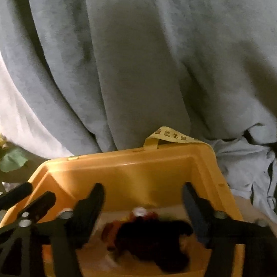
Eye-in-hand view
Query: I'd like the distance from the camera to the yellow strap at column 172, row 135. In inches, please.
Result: 8.1 inches
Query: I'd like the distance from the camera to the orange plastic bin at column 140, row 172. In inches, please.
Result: 9.0 inches
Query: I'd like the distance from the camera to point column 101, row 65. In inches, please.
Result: 7.4 inches
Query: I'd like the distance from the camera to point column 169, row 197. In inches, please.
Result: 9.9 inches
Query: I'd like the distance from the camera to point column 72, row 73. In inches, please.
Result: 8.2 inches
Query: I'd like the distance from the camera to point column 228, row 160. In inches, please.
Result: 10.0 inches
